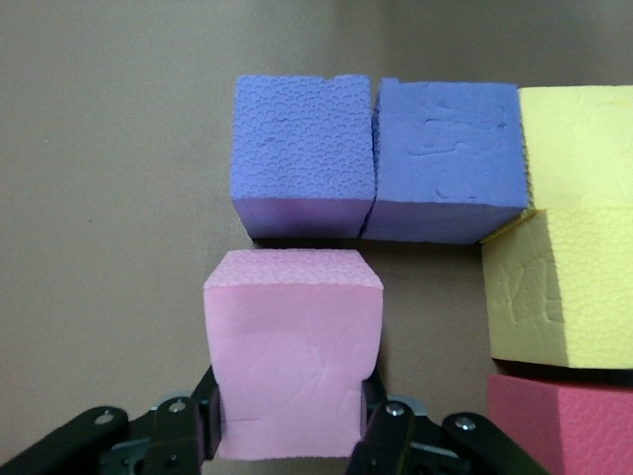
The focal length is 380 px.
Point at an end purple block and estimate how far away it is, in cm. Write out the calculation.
Location: (302, 163)
Endpoints: (232, 156), (372, 156)
Size in pixels = 372 - 232 = 140 px
Physical size ≈ 5.7 cm
Distance = focal length × physical size / size in pixels = 380 × 5.7 / 140 = 15.5 cm
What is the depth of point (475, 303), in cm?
20.3
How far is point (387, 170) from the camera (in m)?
0.157
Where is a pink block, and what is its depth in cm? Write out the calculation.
Location: (295, 316)
Endpoints: (211, 356), (377, 352)
Size in pixels = √((377 - 211)² + (356 - 352)²) = 166 px
Physical size ≈ 5.5 cm
Distance = focal length × physical size / size in pixels = 380 × 5.5 / 166 = 12.6 cm
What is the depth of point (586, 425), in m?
0.133
